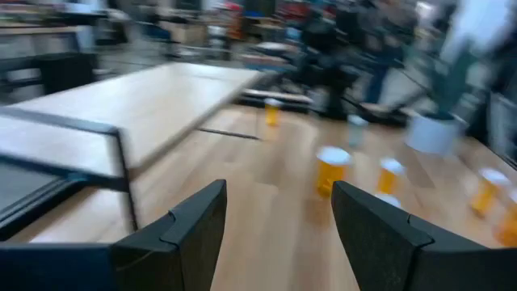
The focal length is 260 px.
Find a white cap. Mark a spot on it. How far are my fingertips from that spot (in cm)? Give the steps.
Where the fingertips would meet: at (284, 193), depth ~ 11.0 cm
White cap: at (333, 156), depth ~ 38.7 cm
Forward = object depth - fingertip depth = 38.7 - 11.0 = 27.7 cm
Right of the fingertips ~ 9.7 cm
Down from the fingertips ~ -0.6 cm
Total distance = sqrt(forward**2 + right**2 + down**2) = sqrt(27.7**2 + 9.7**2 + (-0.6)**2) = 29.4 cm
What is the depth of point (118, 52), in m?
3.616
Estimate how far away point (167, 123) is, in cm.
25.5
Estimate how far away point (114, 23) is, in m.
3.670
